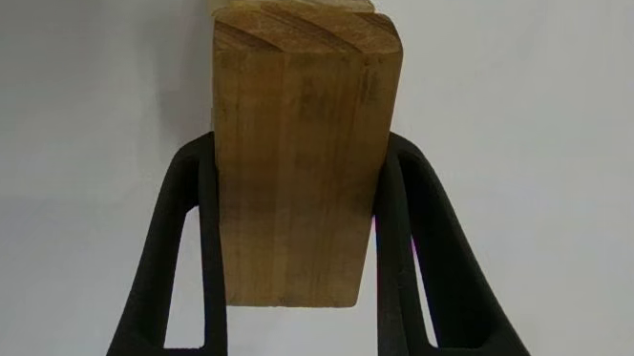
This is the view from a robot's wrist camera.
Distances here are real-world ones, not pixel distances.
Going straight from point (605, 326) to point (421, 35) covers 19.9 centimeters.
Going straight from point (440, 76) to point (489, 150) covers 4.2 centimeters.
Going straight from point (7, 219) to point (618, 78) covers 23.5 centimeters.
